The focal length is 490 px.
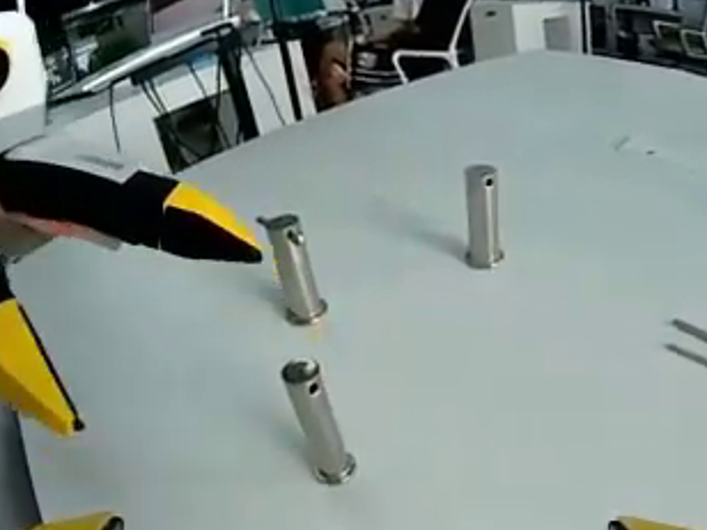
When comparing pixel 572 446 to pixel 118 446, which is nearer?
pixel 572 446

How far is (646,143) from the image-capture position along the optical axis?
462 millimetres

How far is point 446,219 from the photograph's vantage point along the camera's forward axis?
37.5 cm

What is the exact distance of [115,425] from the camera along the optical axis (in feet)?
0.798

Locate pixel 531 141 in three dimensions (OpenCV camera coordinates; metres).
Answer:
(0.194, -0.138, 0.498)

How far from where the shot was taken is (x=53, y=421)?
11.3cm

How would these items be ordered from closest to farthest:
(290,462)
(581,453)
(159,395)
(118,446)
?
(581,453)
(290,462)
(118,446)
(159,395)

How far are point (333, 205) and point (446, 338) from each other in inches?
8.12

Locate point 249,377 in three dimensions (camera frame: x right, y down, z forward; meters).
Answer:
(-0.058, 0.062, 0.261)

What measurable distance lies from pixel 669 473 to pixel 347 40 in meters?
2.523

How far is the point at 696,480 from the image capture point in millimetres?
153

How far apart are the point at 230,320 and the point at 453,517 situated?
196 mm

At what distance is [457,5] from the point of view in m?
2.190

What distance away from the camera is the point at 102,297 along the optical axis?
14.74 inches

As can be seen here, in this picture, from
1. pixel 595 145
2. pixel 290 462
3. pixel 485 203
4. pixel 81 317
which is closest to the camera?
pixel 290 462

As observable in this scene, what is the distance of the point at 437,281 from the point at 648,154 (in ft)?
1.031

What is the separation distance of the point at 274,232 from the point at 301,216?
0.163m

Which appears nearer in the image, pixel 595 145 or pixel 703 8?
pixel 595 145

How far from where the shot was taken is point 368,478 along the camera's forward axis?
7.59 inches

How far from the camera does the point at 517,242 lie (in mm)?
331

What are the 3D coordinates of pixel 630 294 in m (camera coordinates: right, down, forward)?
(0.168, 0.015, 0.262)

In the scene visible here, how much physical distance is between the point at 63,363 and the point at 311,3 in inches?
72.00

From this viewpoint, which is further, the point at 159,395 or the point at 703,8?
the point at 703,8
